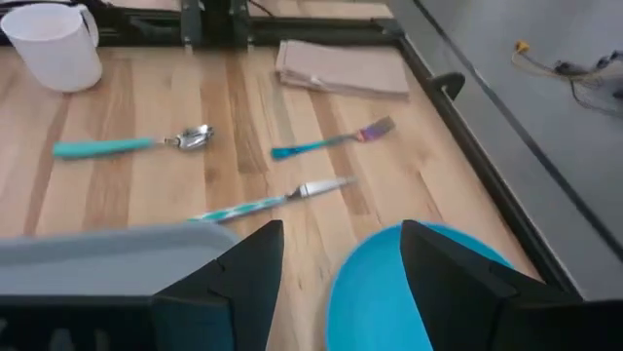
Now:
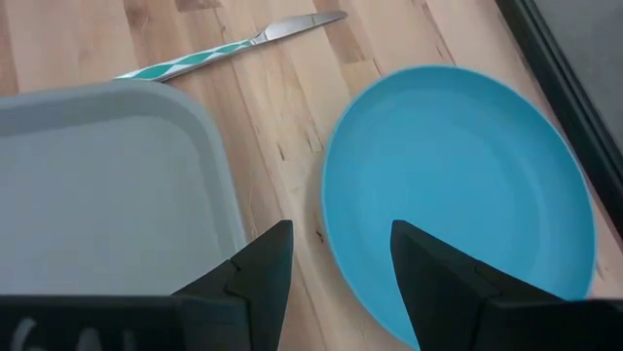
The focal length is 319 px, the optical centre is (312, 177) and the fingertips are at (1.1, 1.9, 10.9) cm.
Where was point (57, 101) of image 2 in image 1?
[150, 232]
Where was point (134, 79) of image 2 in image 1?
[201, 221]
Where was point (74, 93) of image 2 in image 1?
[162, 227]
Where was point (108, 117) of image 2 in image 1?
[178, 245]
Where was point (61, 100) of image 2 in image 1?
[153, 232]
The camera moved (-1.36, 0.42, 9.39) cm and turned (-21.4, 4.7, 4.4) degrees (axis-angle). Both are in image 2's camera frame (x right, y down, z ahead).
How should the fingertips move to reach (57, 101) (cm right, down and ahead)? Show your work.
Match in image 1: (150, 232)
Lens distortion: small
Without the rotation = (150, 232) rotated by (21.4, -4.7, -4.4) degrees = (116, 125)
Parallax in x = 116 - 57 = 59 px
Pixels from centre = 116 - 312 = -196 px
Depth = (focal length * move right - pixels from centre * move ahead) / parallax = (319 * (-1.36) - (-196) * 9.39) / 59 = (-433.84 - (-1840.44)) / 59 = 1406.6 / 59 = 23.8 cm
Right of the camera ~ -19.3 cm
Down from the camera ~ -5.8 cm
Offset = (right, down, depth) - fingertips = (-19.3, -5.8, 23.8) - (1.1, 1.9, 10.9) = (-20.4, -7.7, 12.9) cm
Is that point where the fingertips would close? no
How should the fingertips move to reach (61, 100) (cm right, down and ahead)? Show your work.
Match in image 1: (153, 232)
Lens distortion: small
Without the rotation = (153, 232) rotated by (21.4, -4.7, -4.4) degrees = (119, 125)
Parallax in x = 119 - 61 = 58 px
Pixels from centre = 119 - 312 = -193 px
Depth = (focal length * move right - pixels from centre * move ahead) / parallax = (319 * (-1.36) - (-193) * 9.39) / 58 = (-433.84 - (-1812.27)) / 58 = 1378.43 / 58 = 23.8 cm
Right of the camera ~ -19.0 cm
Down from the camera ~ -5.8 cm
Offset = (right, down, depth) - fingertips = (-19.0, -5.8, 23.8) - (1.1, 1.9, 10.9) = (-20.1, -7.7, 12.9) cm
Is that point where the fingertips would close? no
